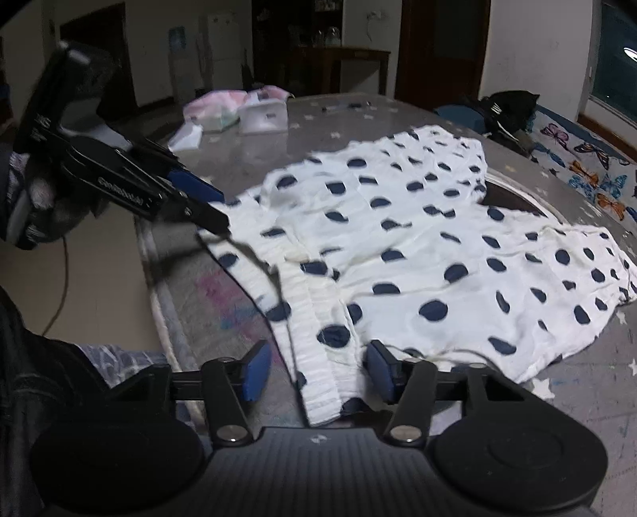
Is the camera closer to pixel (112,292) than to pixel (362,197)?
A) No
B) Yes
A
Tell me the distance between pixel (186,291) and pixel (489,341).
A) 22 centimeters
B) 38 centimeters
A
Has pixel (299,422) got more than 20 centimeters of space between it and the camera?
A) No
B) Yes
A
